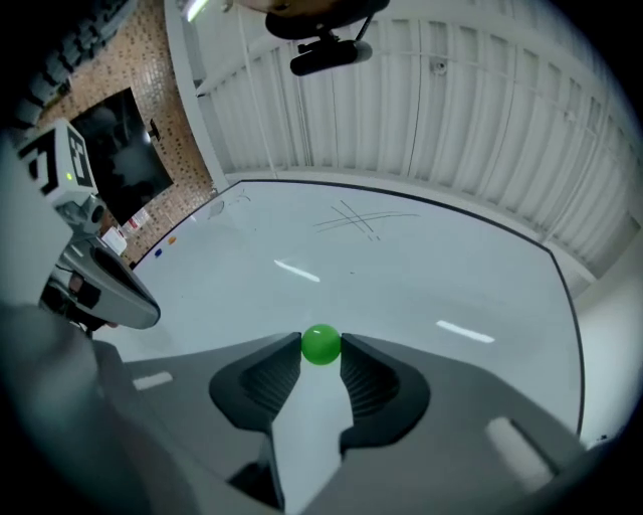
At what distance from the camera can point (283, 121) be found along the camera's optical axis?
2.972 ft

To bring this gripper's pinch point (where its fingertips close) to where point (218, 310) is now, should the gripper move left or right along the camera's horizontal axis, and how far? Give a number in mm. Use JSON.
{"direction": "left", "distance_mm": 153}

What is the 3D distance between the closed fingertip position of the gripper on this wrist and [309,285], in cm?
10.7

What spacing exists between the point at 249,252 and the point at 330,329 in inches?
9.02

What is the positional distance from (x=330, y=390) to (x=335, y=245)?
0.20 meters

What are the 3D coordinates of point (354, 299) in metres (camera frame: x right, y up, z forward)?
(0.041, -0.056, 0.190)

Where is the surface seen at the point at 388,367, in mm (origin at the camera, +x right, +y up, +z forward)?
(30, -50, 56)

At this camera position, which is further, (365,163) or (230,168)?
(230,168)

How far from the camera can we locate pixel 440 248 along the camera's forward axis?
0.721 ft

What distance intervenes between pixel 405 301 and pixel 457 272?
10.7 centimetres

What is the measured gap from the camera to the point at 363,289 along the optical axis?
7.76 inches

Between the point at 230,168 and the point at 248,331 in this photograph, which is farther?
the point at 230,168

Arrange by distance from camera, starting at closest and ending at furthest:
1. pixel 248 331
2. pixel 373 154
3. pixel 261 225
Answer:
pixel 248 331, pixel 261 225, pixel 373 154

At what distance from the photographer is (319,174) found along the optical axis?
1173 mm

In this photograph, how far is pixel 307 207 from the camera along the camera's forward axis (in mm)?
349

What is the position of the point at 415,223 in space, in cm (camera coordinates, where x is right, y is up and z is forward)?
(18.2, 6.3, 26.7)

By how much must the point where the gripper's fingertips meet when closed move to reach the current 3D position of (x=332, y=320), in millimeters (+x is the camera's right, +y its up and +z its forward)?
(19, -25, 70)

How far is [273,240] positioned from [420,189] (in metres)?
1.31

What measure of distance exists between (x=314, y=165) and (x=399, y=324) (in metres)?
1.35

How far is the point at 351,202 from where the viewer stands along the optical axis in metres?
0.34

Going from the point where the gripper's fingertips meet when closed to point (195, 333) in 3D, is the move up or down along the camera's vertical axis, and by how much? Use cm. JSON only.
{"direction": "down", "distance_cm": 6.4}

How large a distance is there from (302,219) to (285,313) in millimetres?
201

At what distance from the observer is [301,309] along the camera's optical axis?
19.0 cm

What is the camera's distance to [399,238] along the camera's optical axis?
247 millimetres

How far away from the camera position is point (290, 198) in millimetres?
393

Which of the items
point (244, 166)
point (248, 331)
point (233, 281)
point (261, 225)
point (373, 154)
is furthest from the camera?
point (244, 166)

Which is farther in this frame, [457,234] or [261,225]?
[261,225]
